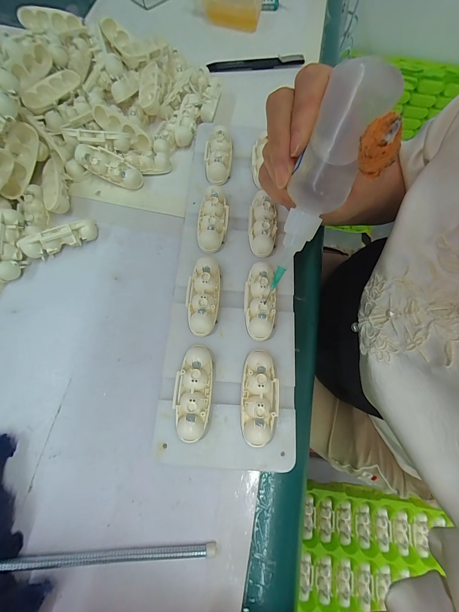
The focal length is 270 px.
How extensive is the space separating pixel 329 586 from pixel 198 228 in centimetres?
55.4

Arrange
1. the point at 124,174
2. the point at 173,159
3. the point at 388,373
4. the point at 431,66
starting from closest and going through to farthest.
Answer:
the point at 388,373 < the point at 124,174 < the point at 173,159 < the point at 431,66

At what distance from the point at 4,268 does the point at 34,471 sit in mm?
160

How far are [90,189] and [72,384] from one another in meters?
0.189

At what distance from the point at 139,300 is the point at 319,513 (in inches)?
18.26

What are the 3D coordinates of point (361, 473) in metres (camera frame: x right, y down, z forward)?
(0.177, 0.226, 0.359)

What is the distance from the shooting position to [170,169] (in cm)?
28.0

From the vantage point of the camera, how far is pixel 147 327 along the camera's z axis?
230 mm

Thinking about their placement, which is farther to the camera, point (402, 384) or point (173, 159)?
point (173, 159)

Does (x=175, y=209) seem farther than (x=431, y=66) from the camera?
No

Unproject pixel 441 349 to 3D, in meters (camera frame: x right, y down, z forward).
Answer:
(0.161, 0.033, 0.203)

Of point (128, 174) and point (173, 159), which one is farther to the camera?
point (173, 159)

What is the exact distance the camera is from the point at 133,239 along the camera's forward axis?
0.255m

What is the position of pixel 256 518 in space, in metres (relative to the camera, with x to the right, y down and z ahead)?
(0.019, 0.150, 0.189)

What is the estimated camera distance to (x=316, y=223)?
0.551ft

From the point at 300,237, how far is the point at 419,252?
134 millimetres

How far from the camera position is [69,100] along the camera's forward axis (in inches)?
10.84

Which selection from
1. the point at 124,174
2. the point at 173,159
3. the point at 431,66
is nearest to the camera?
the point at 124,174

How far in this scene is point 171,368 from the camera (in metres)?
0.203

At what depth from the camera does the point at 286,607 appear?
17.9cm

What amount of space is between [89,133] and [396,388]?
0.356m

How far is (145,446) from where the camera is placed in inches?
7.66

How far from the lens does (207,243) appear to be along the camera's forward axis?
226 millimetres
